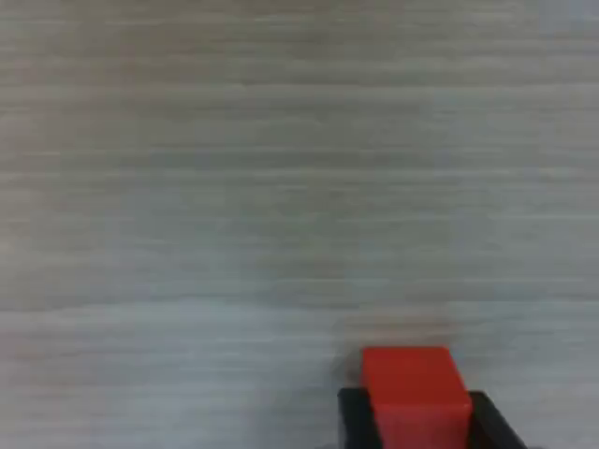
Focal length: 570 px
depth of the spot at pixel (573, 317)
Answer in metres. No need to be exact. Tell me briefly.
Measured from the camera, the spot at pixel (573, 317) is 0.16 metres away.
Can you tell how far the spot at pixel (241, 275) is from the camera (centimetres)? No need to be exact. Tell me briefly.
The spot at pixel (241, 275) lies at roughly 16 centimetres from the camera.
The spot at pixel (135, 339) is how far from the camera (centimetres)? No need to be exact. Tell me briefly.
The spot at pixel (135, 339) is at a depth of 17 centimetres.
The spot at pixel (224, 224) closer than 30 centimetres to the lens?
Yes.
